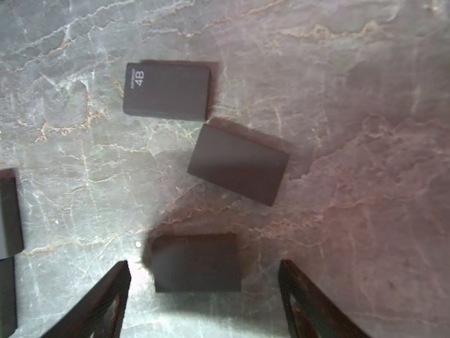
Where is the dark eraser left-right relative to the gripper fingers, and how far?
=> Something like 0.2 in to the left.
